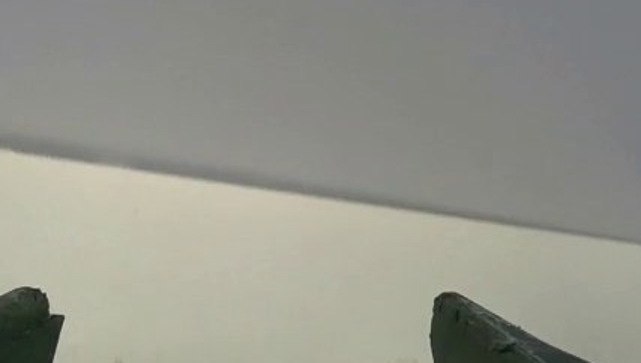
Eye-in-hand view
Looking through the camera, pixel <98, 230> is about 24.5 inches away.
The distance separating pixel <461, 87> and pixel <538, 138> is roughly 5.1 inches.
From the lens, pixel <541, 137> is about 28.9 inches away.
The Euclidean distance from pixel <541, 137> to pixel <392, 165> measures 6.4 inches.
The camera sees pixel <538, 138> at a depth of 28.9 inches.
